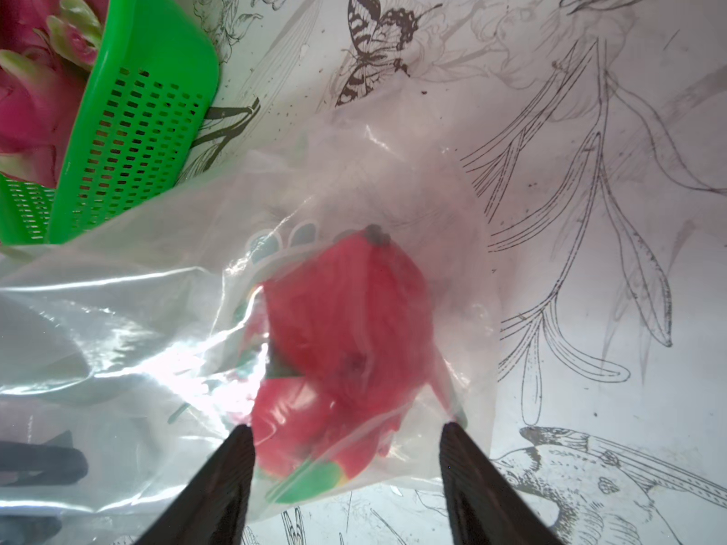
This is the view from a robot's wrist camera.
What advance is still needed to bring the fingertips level with the green basket at (154, 80)?
[1] 38.2 cm [2] 79.6 cm [3] 8.8 cm [4] 18.3 cm
[4] 18.3 cm
Is the separation between the pink dragon fruit at (38, 92) and the tool tip below 59 cm?
[1] Yes [2] No
[1] Yes
Tell me the horizontal and vertical moves to align the end effector with the green basket at (154, 80).
[1] 13.6 cm left, 10.2 cm up [2] 13.6 cm left, 10.2 cm down [3] 13.6 cm right, 10.2 cm down [4] 13.6 cm right, 10.2 cm up
[1] 13.6 cm left, 10.2 cm up
